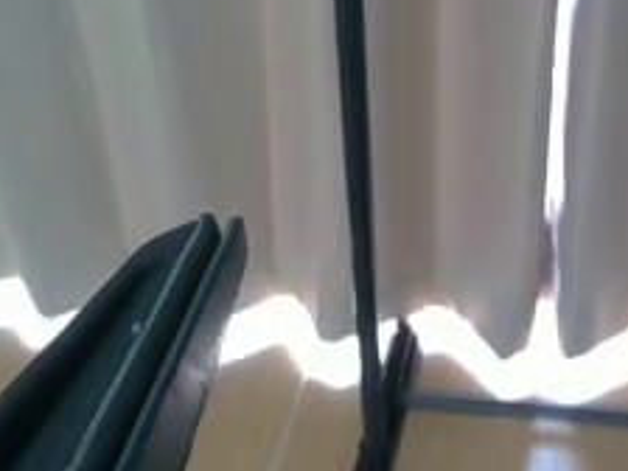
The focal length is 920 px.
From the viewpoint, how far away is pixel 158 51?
3.187 ft

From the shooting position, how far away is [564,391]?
104.0 centimetres

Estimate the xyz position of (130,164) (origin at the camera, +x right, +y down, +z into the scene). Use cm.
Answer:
(-19.7, -8.0, 110.5)

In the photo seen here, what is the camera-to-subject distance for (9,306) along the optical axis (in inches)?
49.81

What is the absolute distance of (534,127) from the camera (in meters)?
0.90

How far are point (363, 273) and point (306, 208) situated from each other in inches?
9.29

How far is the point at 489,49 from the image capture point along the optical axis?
89.2 cm

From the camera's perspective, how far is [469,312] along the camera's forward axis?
109.4 centimetres

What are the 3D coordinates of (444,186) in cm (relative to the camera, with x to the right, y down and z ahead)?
(14.6, -5.6, 102.3)

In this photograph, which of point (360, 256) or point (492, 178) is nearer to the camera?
point (360, 256)

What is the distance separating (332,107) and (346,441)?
1.199 feet

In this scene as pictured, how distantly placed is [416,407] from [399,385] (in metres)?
0.03

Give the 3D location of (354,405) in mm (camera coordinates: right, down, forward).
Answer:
(50, 194, 1074)

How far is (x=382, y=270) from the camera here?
3.573ft

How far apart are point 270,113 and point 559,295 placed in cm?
37.5

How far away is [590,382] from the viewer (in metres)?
1.04

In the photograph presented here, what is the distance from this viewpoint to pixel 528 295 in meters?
1.03

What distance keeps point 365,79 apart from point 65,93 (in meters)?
0.45

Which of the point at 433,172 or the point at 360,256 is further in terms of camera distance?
the point at 433,172

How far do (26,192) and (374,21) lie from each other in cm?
46.8
